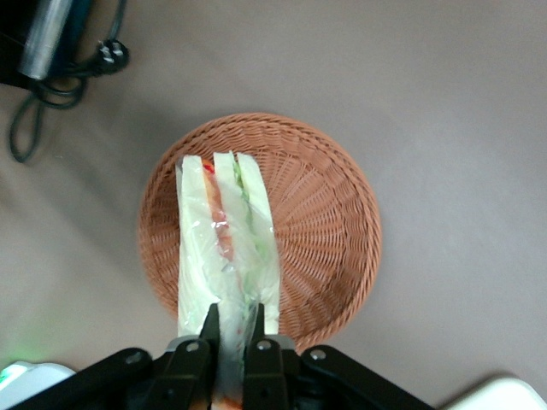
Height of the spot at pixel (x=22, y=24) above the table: 6.3 cm
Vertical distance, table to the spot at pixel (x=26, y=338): 0.0 cm
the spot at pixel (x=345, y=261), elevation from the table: 1.8 cm
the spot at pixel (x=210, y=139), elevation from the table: 4.7 cm
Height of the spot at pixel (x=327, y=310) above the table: 3.9 cm
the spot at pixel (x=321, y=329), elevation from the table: 5.5 cm
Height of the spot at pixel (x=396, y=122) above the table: 0.0 cm
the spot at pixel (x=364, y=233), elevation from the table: 4.6 cm
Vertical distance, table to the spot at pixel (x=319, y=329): 5.4 cm
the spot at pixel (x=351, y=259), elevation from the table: 2.7 cm
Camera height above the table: 42.7 cm
